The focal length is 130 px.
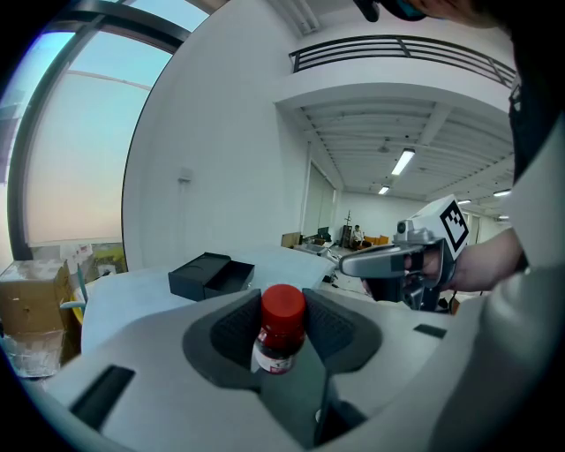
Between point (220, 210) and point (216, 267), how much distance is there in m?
0.674

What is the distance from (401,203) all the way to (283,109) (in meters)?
5.774

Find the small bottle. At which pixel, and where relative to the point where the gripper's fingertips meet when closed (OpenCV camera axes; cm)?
(281, 328), offset (-0.9, 2.1, -2.9)

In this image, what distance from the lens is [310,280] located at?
0.604 meters

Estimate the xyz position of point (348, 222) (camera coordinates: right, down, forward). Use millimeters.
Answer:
(2699, -107, 5155)

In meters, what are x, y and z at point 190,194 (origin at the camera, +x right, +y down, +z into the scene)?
(-0.635, -0.213, 0.797)

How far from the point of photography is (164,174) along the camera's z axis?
62.6 centimetres

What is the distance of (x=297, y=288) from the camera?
0.526 meters

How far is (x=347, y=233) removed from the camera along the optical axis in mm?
5151

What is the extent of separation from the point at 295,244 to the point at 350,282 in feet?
5.090

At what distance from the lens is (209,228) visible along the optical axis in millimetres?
968

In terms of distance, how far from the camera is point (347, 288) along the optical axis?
2330mm

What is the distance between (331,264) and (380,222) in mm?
5301

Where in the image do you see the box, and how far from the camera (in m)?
[209,274], 0.415 m

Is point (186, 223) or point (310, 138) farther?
point (310, 138)

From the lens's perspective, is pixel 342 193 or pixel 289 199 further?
pixel 342 193

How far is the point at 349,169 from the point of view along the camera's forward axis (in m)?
3.628

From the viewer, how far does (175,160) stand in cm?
66.1

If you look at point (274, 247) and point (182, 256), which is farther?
point (274, 247)
